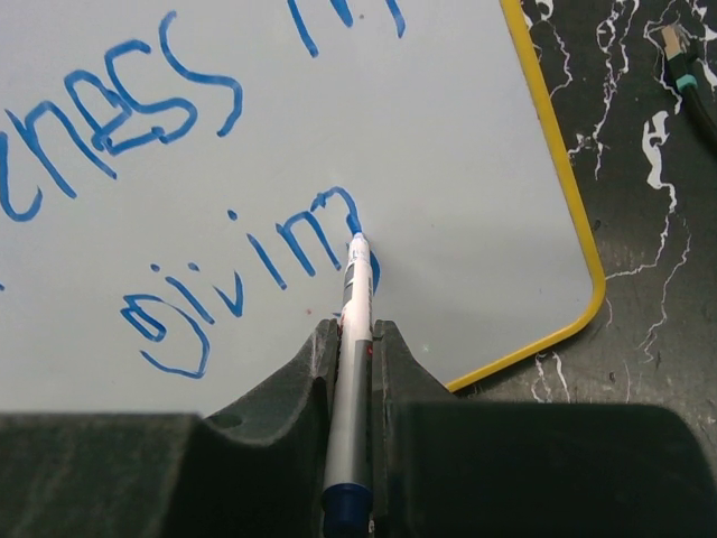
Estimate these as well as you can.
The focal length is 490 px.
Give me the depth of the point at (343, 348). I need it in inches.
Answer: That's 4.9 inches.
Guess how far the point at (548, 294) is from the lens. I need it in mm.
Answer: 211 millimetres.
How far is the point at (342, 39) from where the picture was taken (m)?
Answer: Roughly 0.158 metres.
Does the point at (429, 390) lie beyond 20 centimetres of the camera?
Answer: no
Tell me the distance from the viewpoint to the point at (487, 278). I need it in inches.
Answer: The camera is 8.1 inches from the point at (487, 278).
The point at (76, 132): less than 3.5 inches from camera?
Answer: no
